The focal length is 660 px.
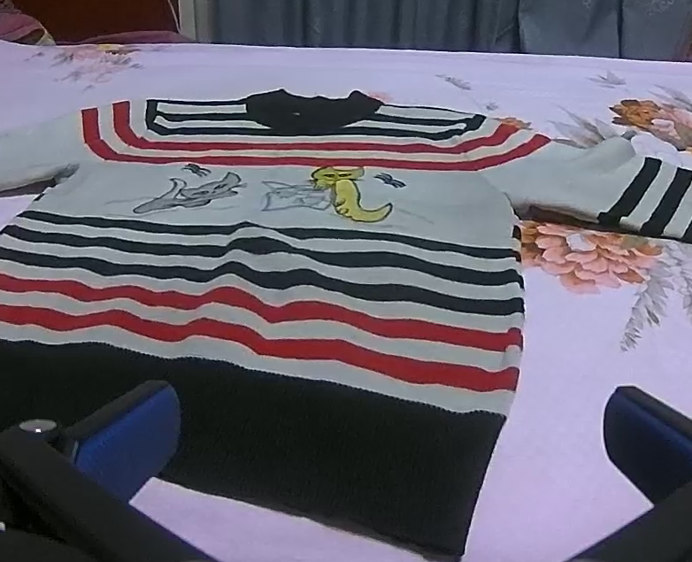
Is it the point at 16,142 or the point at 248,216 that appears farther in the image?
the point at 16,142

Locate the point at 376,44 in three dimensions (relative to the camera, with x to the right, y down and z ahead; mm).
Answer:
(90, -743, 1960)

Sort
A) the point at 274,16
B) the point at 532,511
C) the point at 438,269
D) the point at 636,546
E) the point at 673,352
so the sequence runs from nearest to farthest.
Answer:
1. the point at 636,546
2. the point at 532,511
3. the point at 673,352
4. the point at 438,269
5. the point at 274,16

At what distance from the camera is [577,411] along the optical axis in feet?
1.311

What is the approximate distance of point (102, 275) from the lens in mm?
545

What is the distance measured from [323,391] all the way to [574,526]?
0.607 feet

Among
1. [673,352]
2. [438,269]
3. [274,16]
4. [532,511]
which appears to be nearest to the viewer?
[532,511]

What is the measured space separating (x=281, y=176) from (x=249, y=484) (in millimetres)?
361

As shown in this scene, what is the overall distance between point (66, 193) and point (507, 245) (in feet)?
1.504

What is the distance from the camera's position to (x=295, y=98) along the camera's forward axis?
2.629 ft

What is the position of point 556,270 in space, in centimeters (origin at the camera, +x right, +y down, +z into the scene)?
(17.3, -0.8, 51.9)

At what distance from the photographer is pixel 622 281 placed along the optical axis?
500mm

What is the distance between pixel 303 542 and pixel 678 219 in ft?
1.472

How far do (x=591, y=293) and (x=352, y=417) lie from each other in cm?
22.1

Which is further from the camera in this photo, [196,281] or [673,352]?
[196,281]

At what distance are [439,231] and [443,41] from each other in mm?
1550

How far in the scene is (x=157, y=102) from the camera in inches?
30.90

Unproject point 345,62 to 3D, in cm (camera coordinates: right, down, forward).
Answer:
(-0.4, -32.2, 92.6)

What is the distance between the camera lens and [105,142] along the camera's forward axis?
71.8cm

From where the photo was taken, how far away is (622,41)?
1.751m

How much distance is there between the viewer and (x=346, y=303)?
503mm

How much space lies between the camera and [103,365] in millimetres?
457
